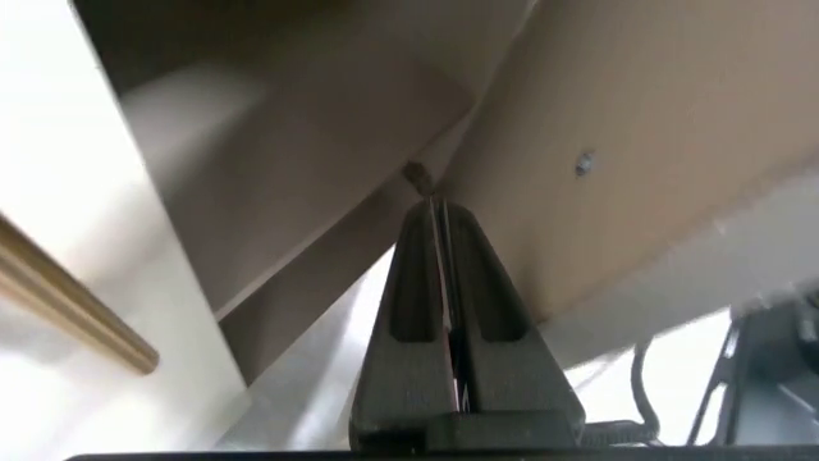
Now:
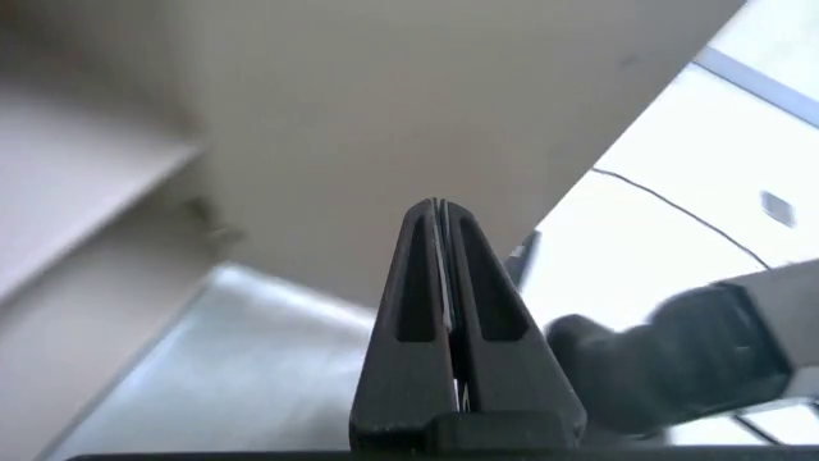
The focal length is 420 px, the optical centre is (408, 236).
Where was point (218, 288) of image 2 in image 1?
hidden
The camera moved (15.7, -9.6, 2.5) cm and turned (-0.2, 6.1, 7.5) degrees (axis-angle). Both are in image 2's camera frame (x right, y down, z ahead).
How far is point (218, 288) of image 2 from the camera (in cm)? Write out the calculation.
In image 1: hidden, so can't triangulate
Depth by eye ≈ 78.2 cm
